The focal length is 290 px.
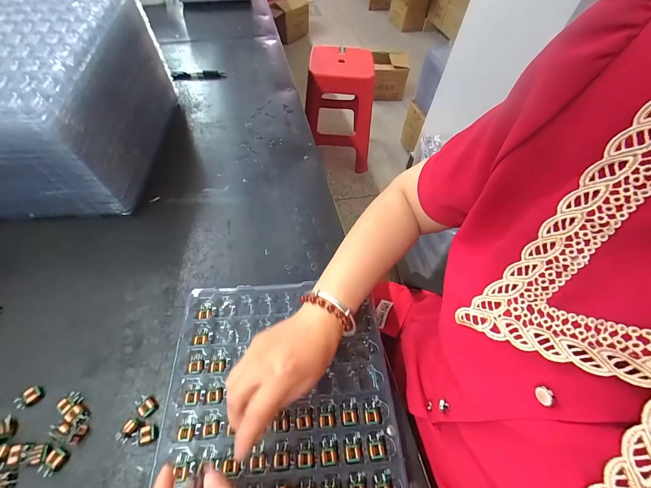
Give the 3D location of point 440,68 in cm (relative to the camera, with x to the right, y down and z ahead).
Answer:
(53.7, -82.3, 133.5)

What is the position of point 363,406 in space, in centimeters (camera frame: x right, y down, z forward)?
(4.0, 17.4, 30.7)

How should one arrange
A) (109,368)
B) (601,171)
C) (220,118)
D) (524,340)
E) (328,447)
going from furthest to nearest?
(220,118) > (109,368) > (328,447) > (524,340) > (601,171)

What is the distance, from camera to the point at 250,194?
48.6 centimetres

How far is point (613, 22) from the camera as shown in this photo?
6.65 inches

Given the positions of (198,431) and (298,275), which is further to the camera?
(298,275)

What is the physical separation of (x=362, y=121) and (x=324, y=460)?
131.7 centimetres

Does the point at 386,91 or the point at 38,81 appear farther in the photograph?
the point at 386,91

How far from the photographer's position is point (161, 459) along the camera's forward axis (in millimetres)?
272

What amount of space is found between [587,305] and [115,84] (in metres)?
0.627

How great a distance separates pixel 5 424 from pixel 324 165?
4.602 ft

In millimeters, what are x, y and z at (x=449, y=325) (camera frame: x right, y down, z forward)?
(107, 71, 248)

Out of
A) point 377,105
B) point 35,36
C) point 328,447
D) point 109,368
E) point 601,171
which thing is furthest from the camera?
point 377,105

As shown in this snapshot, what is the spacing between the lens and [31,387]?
309 millimetres

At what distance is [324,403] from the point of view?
0.307m

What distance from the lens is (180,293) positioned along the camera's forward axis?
15.13 inches

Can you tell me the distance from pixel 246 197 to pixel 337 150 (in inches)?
44.22

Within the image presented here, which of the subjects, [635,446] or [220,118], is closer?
[635,446]

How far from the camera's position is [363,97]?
4.036 ft

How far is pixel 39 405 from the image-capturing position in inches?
12.07

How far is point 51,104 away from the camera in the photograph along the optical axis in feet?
1.028

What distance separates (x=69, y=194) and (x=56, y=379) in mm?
240

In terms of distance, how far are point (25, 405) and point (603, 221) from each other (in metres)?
0.529
